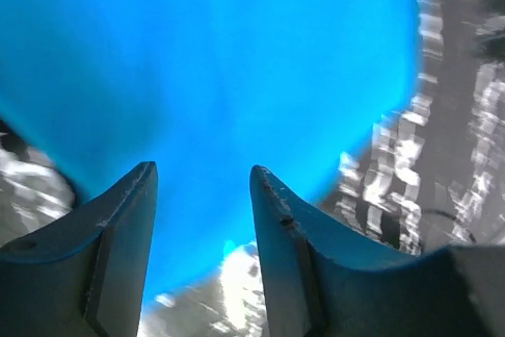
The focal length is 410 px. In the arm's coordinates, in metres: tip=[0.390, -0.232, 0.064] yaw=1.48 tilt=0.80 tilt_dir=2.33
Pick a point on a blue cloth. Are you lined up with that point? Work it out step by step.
Blue cloth: at (208, 23)
Spot straight below the gripper: (151, 143)
Gap right in the image ≈ 0.023 m
Gap up in the image ≈ 0.052 m
Image right, in the arm's axes = (cos(yaw), sin(yaw)) = (cos(1.48), sin(1.48)) = (0.091, 0.996)
Image up, in the arm's axes = (-sin(yaw), cos(yaw)) = (-0.996, 0.091)
Move = gap right · image right + gap up · image up = 0.023 · (0.091, 0.996) + 0.052 · (-0.996, 0.091) = (-0.050, 0.028) m
Target = tip + move = (0.390, -0.232) + (-0.050, 0.028) = (0.340, -0.204) m
Length of the move = √((-0.050)² + 0.028²) = 0.057 m
Lined up (within 0.02 m)? 0.057 ≥ 0.02, so no
